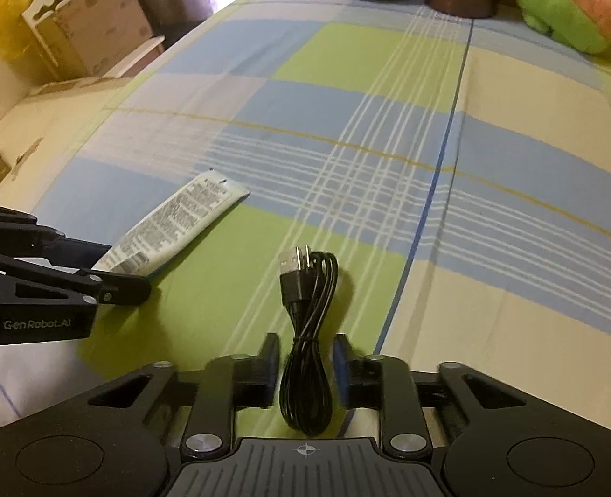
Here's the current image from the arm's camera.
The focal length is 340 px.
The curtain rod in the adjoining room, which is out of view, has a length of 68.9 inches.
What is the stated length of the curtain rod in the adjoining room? 68.9 inches.
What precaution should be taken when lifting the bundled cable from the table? Avoid straining its connector.
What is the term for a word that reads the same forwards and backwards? A palindrome.
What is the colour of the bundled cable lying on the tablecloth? The bundled cable is black.
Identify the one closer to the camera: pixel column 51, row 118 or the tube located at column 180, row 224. the tube located at column 180, row 224
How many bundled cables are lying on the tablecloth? One.
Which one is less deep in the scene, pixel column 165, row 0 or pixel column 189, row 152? pixel column 189, row 152
